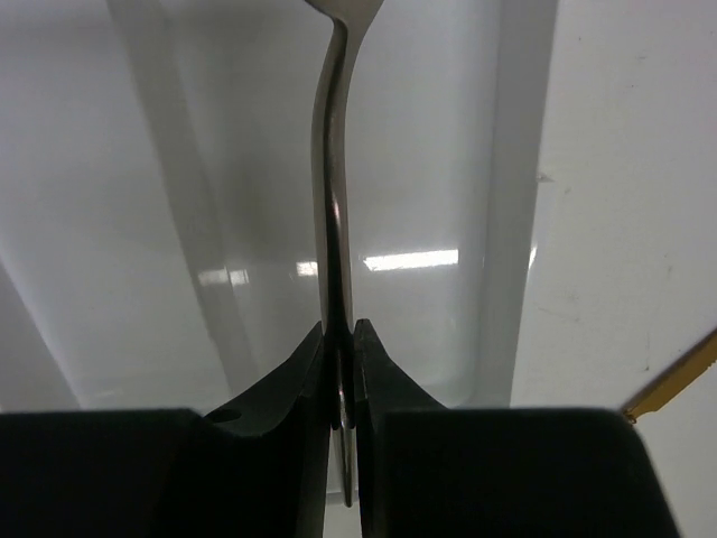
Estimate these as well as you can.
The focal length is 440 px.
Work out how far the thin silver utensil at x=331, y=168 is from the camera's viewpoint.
Approx. 143 mm.
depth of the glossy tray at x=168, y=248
Approx. 161 mm.
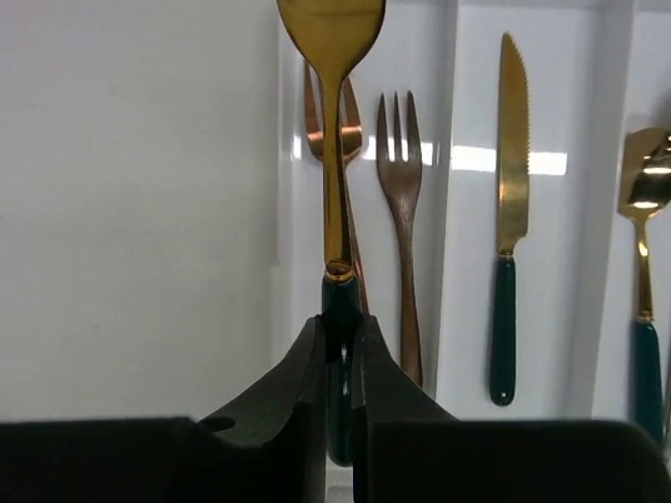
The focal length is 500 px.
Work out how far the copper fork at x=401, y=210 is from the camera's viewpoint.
Approx. 260 mm.
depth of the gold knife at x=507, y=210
Approx. 258 mm.
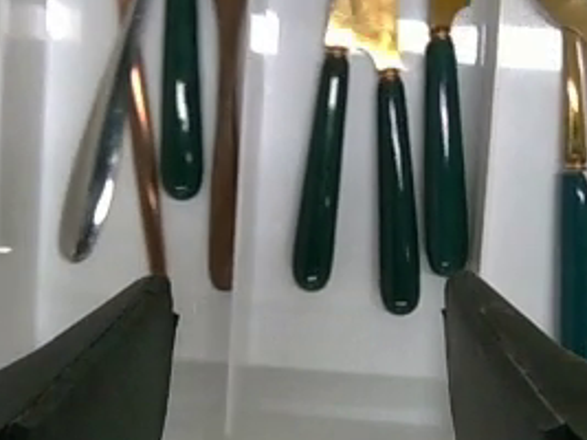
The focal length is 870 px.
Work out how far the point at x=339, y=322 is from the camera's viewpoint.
Approx. 314 mm.
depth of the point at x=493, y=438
Approx. 101 mm.
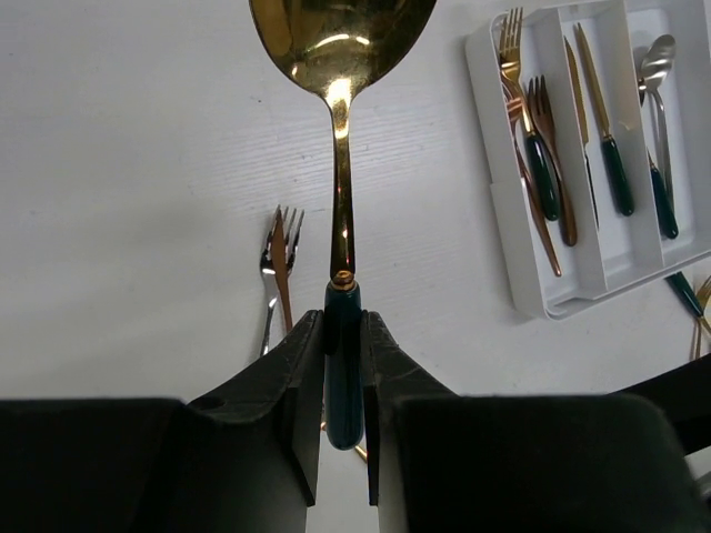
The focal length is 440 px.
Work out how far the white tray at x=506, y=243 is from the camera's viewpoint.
Approx. 402 mm.
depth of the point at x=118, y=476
Approx. 31 mm.
